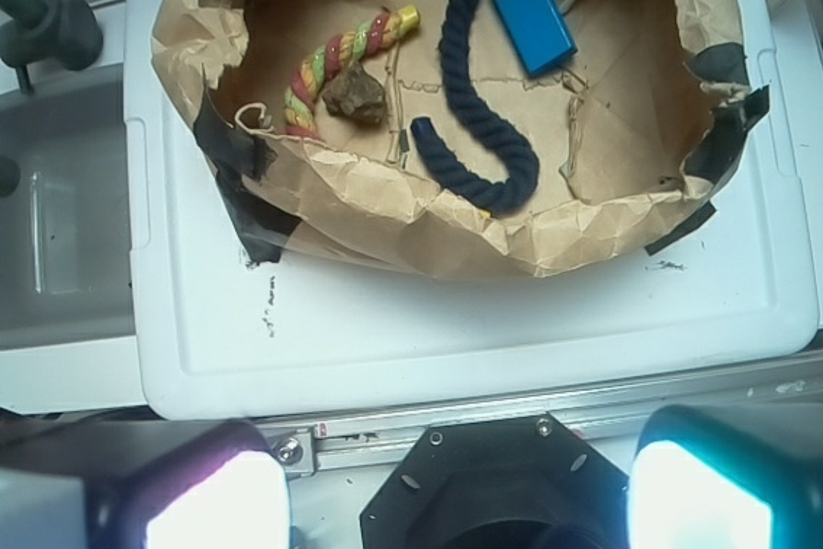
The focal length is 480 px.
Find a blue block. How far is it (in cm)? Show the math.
Pixel: (531, 16)
Edges: (505, 29), (556, 4)
Size in pixels = sqrt((556 - 505)^2 + (29 - 4)^2) = 57 px
True size: about 3.3 cm
Depth = focal length * true size / size in pixels = 480 * 3.3 / 57 = 27.8 cm
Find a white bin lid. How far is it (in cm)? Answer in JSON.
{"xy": [479, 331], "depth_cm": 29.0}
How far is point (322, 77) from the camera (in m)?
0.286
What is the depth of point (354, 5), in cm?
29.2
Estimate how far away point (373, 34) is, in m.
0.284
